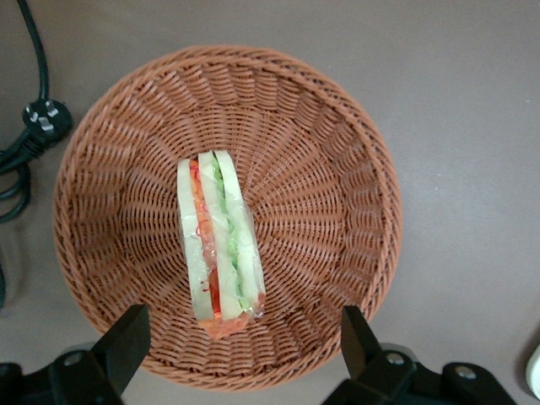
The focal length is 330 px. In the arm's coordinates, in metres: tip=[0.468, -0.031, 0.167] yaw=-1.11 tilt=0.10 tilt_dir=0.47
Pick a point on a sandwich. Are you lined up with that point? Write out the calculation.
Sandwich: pixel (218, 245)
Where the gripper would land: (253, 278)
Offset right in the image ≈ -0.027 m
Offset up in the image ≈ 0.020 m
Image right, in the arm's axes = (cos(yaw), sin(yaw)) = (cos(-1.11), sin(-1.11)) = (0.445, -0.896)
Image up, in the arm's axes = (-sin(yaw), cos(yaw)) = (0.896, 0.445)
Move = offset right × image right + offset up × image up = -0.027 × (0.445, -0.896) + 0.020 × (0.896, 0.445) = (0.006, 0.033) m
Goal = tip + move = (0.468, -0.031) + (0.006, 0.033) = (0.474, 0.002) m
Distance to move = √(0.006² + 0.033²) = 0.034 m
Lined up (within 0.02 m)? 0.034 ≥ 0.02, so no
